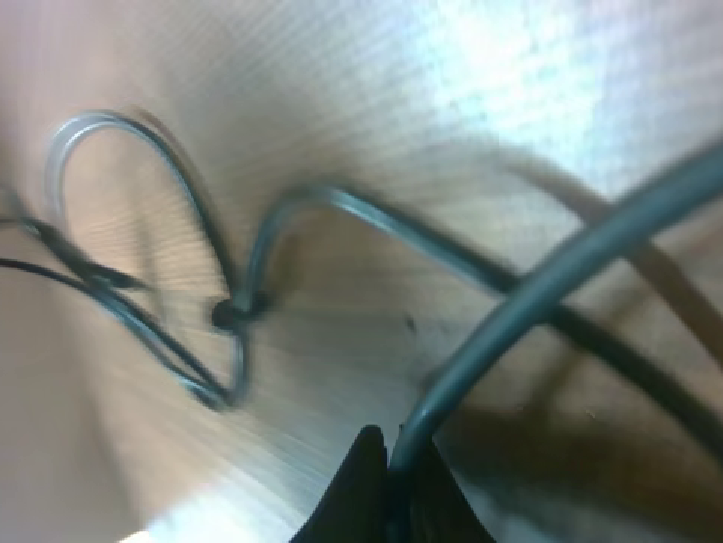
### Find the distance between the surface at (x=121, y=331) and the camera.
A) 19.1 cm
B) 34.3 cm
B) 34.3 cm

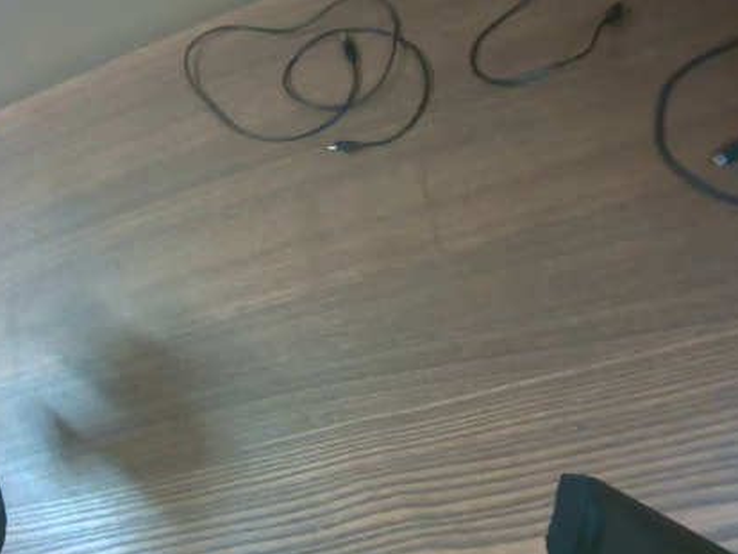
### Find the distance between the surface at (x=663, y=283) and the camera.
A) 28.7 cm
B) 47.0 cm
B) 47.0 cm

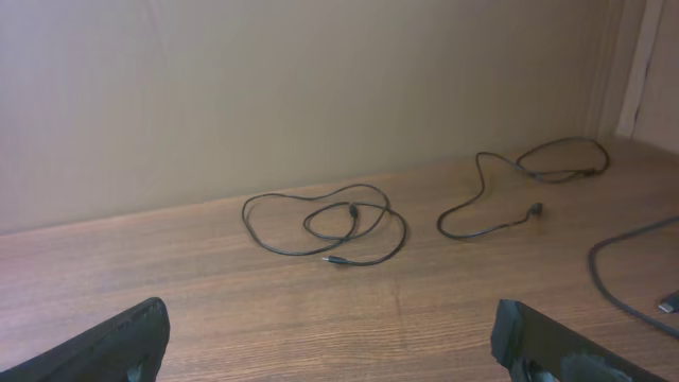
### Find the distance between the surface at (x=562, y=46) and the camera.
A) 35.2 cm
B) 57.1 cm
B) 57.1 cm

